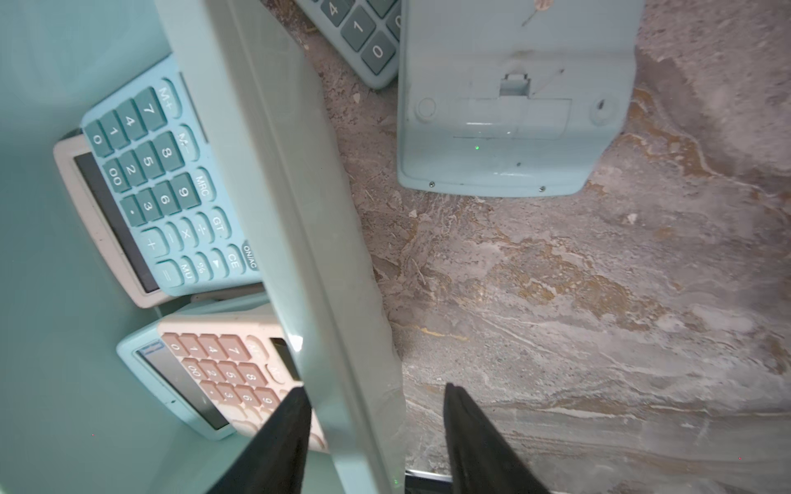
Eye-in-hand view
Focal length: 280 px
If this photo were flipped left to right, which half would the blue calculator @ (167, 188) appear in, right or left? Right
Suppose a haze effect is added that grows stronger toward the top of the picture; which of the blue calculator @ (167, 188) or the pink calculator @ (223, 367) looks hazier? The blue calculator
